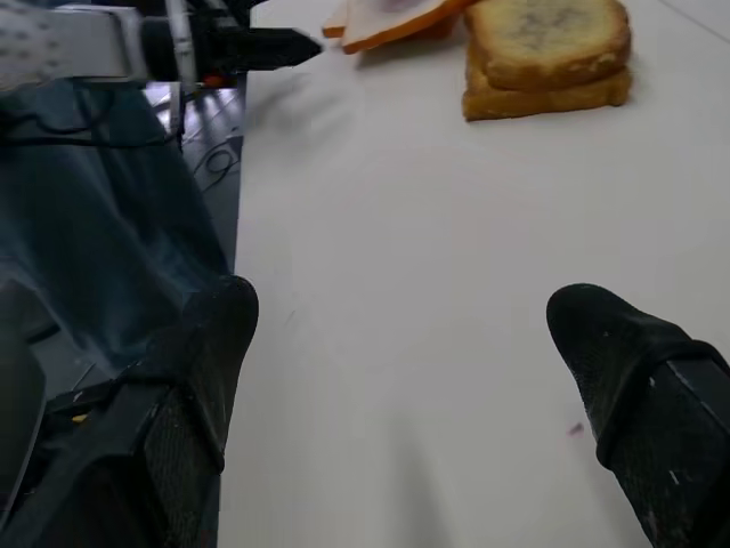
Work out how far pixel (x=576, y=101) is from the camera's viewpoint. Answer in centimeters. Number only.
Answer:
30.3
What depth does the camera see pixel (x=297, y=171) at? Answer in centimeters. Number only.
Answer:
33.7
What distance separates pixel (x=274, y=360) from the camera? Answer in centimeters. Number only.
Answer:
24.1
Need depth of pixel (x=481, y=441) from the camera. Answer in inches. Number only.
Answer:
7.6
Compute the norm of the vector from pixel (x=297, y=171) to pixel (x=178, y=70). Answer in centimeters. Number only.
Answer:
12.2
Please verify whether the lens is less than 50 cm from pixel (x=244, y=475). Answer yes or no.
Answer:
yes
